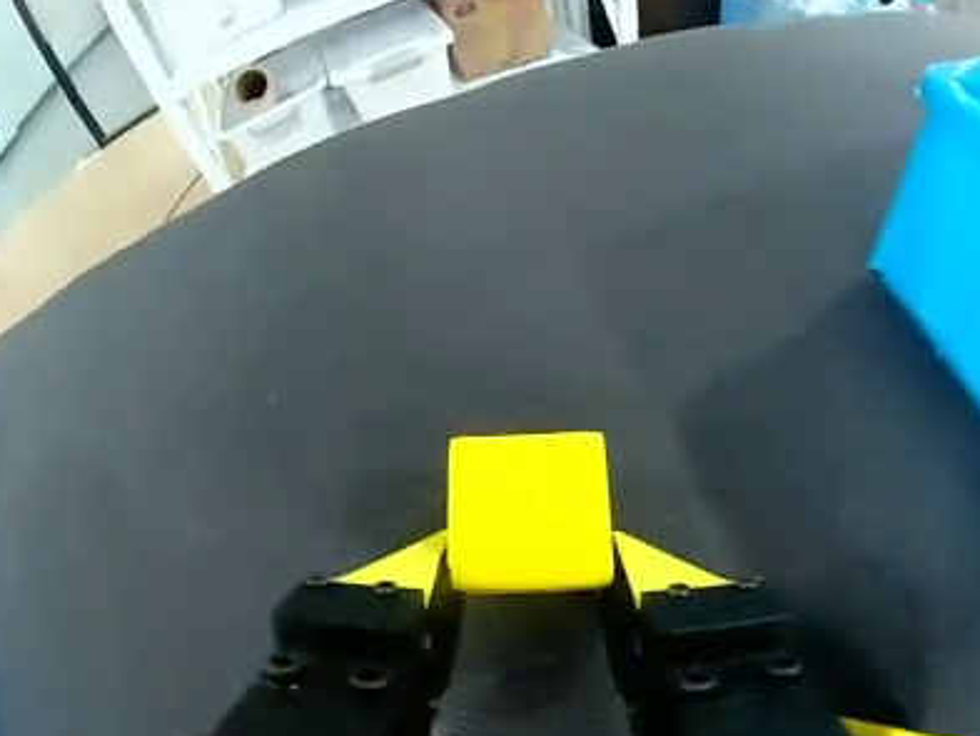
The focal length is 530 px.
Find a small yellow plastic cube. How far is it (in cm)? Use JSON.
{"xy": [524, 492], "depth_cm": 9.2}
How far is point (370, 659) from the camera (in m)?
0.068
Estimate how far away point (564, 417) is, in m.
0.137
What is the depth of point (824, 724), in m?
0.049
